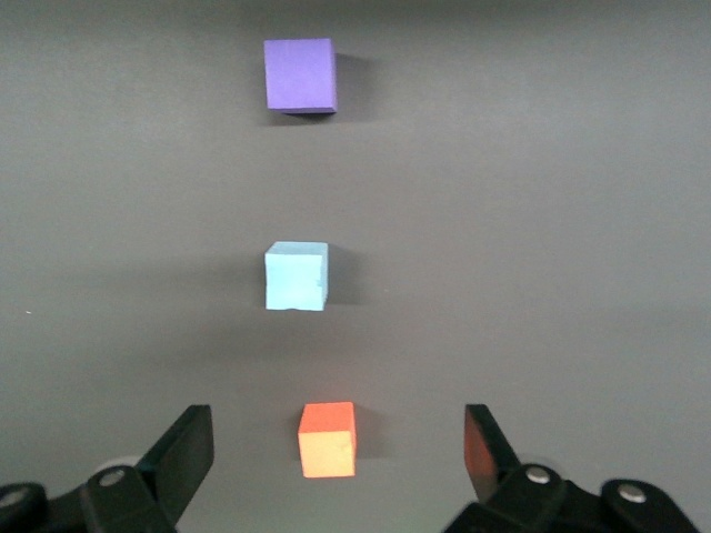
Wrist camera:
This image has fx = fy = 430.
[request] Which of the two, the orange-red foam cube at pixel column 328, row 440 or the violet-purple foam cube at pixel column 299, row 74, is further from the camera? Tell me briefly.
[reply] That would be the orange-red foam cube.
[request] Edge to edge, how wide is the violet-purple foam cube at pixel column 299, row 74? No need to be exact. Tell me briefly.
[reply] 6 centimeters, roughly.
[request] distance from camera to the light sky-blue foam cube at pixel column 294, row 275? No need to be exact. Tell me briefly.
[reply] Roughly 44 centimeters.
